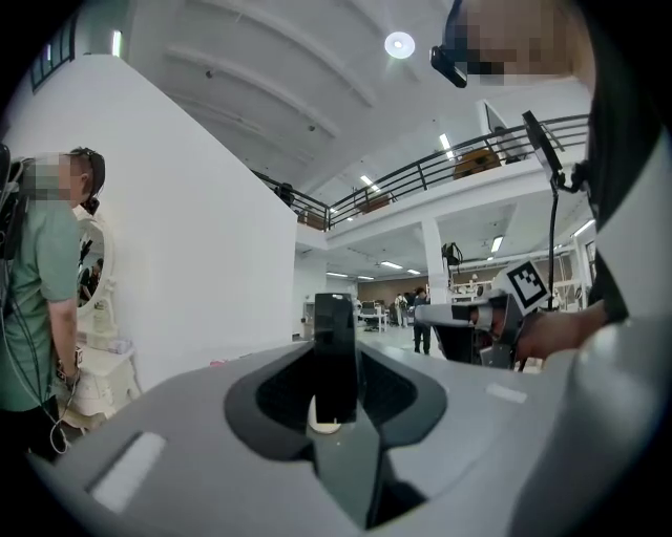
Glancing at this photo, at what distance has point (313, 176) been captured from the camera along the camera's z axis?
518.2 cm

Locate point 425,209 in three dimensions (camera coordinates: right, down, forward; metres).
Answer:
(1.475, -0.976, 2.298)

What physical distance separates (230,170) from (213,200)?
0.363 metres

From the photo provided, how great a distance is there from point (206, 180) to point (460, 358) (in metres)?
1.734

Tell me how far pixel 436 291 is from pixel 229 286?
2532 millimetres

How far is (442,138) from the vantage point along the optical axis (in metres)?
3.463

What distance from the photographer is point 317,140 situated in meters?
4.435

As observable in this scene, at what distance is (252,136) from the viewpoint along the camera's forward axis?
4.036 m

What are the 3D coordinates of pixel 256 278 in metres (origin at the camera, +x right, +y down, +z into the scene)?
(-0.661, 0.082, 1.251)

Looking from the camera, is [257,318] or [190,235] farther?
[257,318]

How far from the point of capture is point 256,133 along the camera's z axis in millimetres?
3851

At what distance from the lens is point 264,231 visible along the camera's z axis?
1354 mm

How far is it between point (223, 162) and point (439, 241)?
2.878 m

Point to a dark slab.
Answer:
(334,358)

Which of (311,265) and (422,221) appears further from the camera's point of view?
(311,265)

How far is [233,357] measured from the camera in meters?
0.862

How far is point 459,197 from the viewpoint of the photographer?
1915 mm

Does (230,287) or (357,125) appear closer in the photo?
(230,287)
